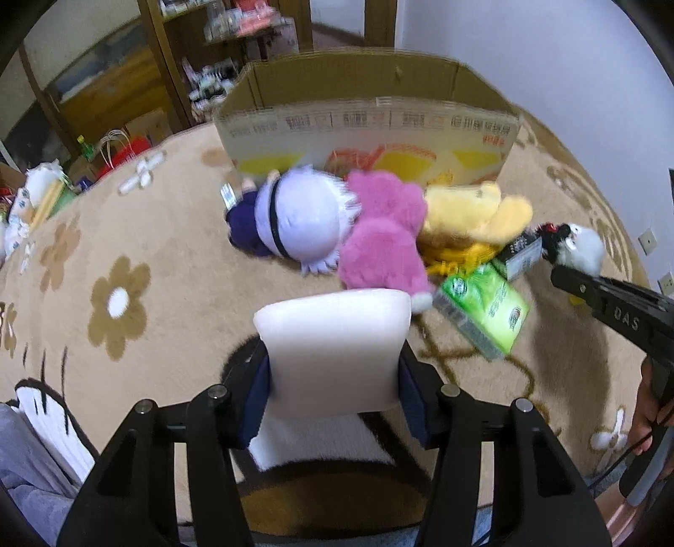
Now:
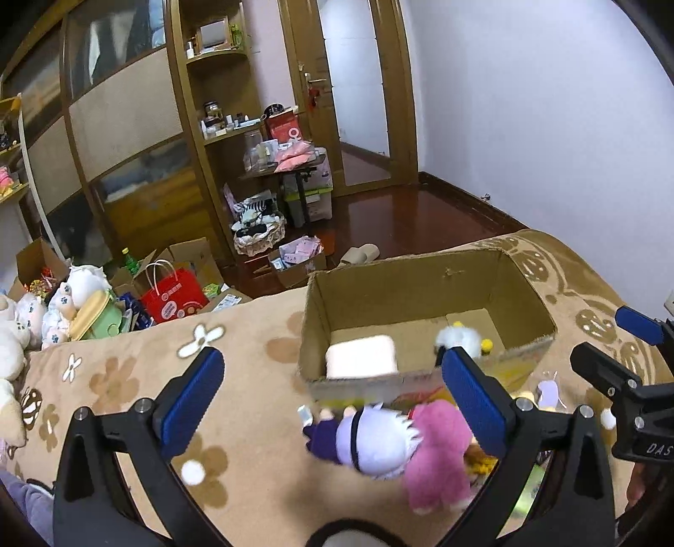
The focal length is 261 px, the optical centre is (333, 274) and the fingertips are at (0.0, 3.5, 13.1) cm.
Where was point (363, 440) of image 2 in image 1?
[284, 197]
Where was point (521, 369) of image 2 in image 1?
[483, 157]
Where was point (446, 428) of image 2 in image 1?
[390, 195]
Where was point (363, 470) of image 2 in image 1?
[287, 249]
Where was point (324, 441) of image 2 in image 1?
[243, 216]
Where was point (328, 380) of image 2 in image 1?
[242, 114]
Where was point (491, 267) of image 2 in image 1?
[448, 76]
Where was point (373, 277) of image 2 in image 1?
[316, 71]
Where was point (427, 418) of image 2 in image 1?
[366, 183]
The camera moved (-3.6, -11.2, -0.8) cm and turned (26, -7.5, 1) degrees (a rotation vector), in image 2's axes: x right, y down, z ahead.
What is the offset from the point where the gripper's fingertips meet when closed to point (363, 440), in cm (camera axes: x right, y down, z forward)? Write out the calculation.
Match in image 1: (284, 197)
Lens distortion: too large to triangulate
Depth ≈ 18.7 cm
Right of the camera ≈ 2.6 cm
Down from the camera ≈ 14.0 cm
Offset = (right, down, depth) - fingertips = (2.6, 14.0, 18.7) - (0.0, 3.5, 13.1) = (2.6, 10.5, 5.6) cm
Between the fingers? no
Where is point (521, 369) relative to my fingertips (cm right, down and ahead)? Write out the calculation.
Match in image 1: (483, 157)
Lens distortion: too large to triangulate
Depth ≈ 19.8 cm
Right of the camera ≈ 18.9 cm
Down from the camera ≈ 9.5 cm
Offset = (right, down, depth) - fingertips = (18.9, 9.5, 19.8) - (0.0, 3.5, 13.1) = (18.9, 6.0, 6.7) cm
Between the fingers? no
